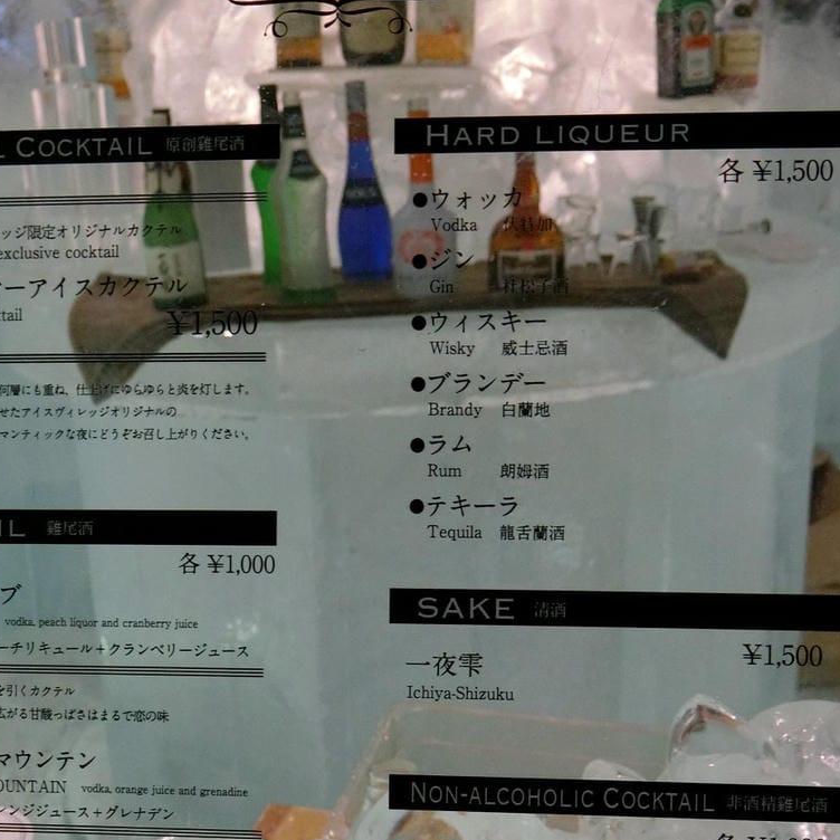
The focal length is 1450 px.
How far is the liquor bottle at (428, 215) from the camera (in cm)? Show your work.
Edges: (422, 152), (425, 294)
Real span ≈ 20.9 cm
Apparent span = sqrt((425 - 422)^2 + (294 - 152)^2) = 142 px
Depth = focal length * real span / apparent span = 1450 * 20.9 / 142 = 213.4 cm
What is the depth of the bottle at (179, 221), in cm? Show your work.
Edges: (155, 109), (184, 308)
Real span ≈ 29.4 cm
Apparent span = sqrt((184 - 155)^2 + (308 - 109)^2) = 201 px
Depth = focal length * real span / apparent span = 1450 * 29.4 / 201 = 212.1 cm
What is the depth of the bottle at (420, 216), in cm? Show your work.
Edges: (422, 152), (427, 294)
Real span ≈ 21.0 cm
Apparent span = sqrt((427 - 422)^2 + (294 - 152)^2) = 142 px
Depth = focal length * real span / apparent span = 1450 * 21.0 / 142 = 214.4 cm
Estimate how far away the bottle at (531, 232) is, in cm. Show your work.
Edges: (526, 153), (526, 295)
Real span ≈ 20.9 cm
Apparent span = 295 - 153 = 142 px
Depth = focal length * real span / apparent span = 1450 * 20.9 / 142 = 213.4 cm
